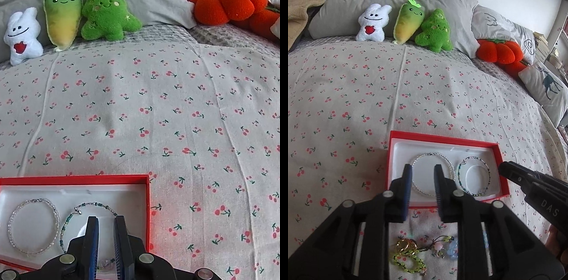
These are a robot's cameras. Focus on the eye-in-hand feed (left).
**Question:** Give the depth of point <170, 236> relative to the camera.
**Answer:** ~0.175 m

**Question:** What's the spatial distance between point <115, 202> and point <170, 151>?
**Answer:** ~0.105 m

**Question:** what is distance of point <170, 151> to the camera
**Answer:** ~0.238 m

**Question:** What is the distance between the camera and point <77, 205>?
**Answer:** ~0.165 m

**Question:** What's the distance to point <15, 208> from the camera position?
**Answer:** ~0.164 m

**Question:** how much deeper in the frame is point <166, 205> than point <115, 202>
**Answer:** ~0.034 m

